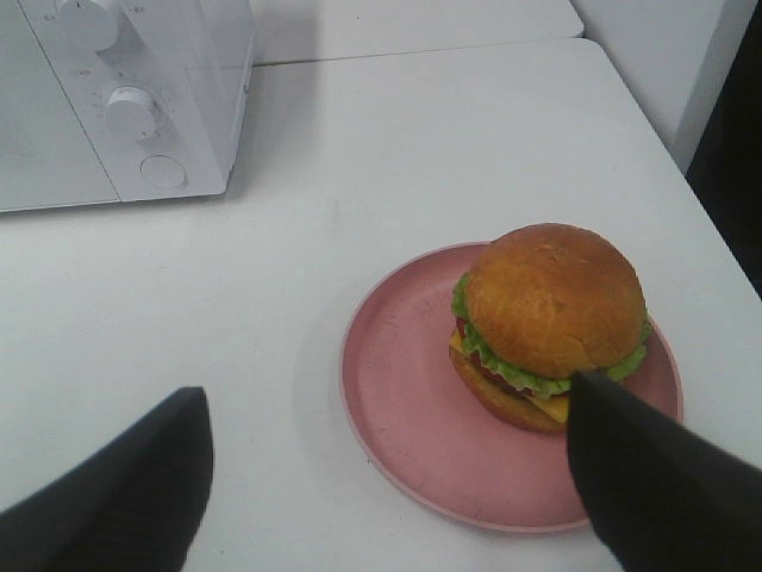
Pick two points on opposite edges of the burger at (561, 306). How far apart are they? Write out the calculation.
True size ≈ 12.1 cm
Endpoints: (467, 385), (623, 256)
Size in pixels = √((623 - 467)² + (385 - 256)²) = 202 px
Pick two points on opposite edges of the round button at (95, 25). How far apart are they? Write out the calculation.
True size ≈ 3.6 cm
Endpoints: (63, 25), (119, 25)
Size in pixels = 119 - 63 = 56 px
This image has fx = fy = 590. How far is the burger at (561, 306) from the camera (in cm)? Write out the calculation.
Distance = focal length · true size / size in pixels = 590 · 12.1 / 202 = 35.3 cm
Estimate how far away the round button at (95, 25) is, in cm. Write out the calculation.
Distance = focal length · true size / size in pixels = 590 · 3.6 / 56 = 37.9 cm
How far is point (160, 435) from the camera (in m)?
0.094
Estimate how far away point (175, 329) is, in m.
0.450
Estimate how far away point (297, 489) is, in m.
0.362
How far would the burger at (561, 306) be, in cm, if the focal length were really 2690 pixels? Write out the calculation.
Distance = focal length · true size / size in pixels = 2690 · 12.1 / 202 = 161.1 cm
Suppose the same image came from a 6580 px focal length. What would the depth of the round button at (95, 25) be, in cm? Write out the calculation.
Distance = focal length · true size / size in pixels = 6580 · 3.6 / 56 = 423.0 cm
